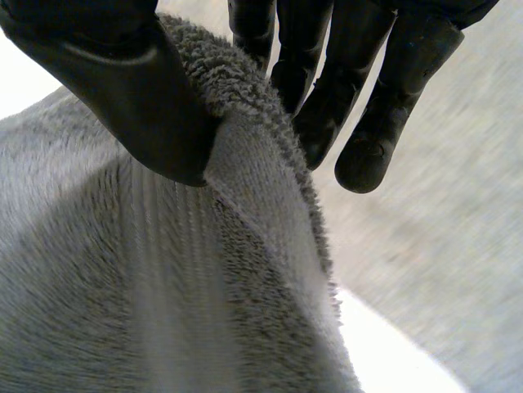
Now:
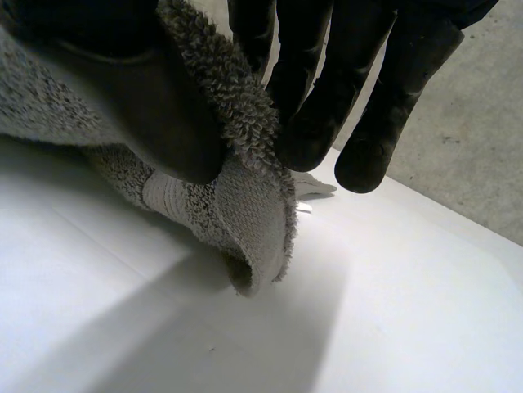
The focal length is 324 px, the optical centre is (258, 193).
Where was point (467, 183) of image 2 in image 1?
[410, 302]
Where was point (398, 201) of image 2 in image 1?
[340, 320]
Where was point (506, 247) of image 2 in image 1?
[438, 382]
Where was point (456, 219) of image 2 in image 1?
[395, 342]
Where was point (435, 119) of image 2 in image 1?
[388, 234]
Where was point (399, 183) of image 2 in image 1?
[345, 291]
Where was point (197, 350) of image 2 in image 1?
out of view
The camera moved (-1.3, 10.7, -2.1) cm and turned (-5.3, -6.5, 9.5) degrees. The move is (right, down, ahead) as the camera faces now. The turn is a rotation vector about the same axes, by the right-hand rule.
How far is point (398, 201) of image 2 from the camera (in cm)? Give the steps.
Match in image 1: (340, 320)
Lens distortion: small
With the camera's turn undone = (340, 320) rotated by (5.3, 6.5, -9.5) degrees = (395, 273)
Parallax in y = 273 − 201 = 72 px
Pixels from centre = 273 − 193 = 80 px
Depth = (focal length × move down − pixels from centre × move ahead) ÷ parallax = (324 × 10.7 − 80 × (-2.1)) ÷ 72 = (3466.8 − (-168)) ÷ 72 = 3634.8 ÷ 72 = 50.5 cm
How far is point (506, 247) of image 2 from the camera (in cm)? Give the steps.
Match in image 1: (438, 382)
Lens distortion: small
With the camera's turn undone = (438, 382) rotated by (5.3, 6.5, -9.5) degrees = (508, 321)
Parallax in y = 321 − 247 = 74 px
Pixels from centre = 321 − 193 = 128 px
Depth = (focal length × move down − pixels from centre × move ahead) ÷ parallax = (324 × 10.7 − 128 × (-2.1)) ÷ 74 = (3466.8 − (-268.8)) ÷ 74 = 3735.6 ÷ 74 = 50.5 cm
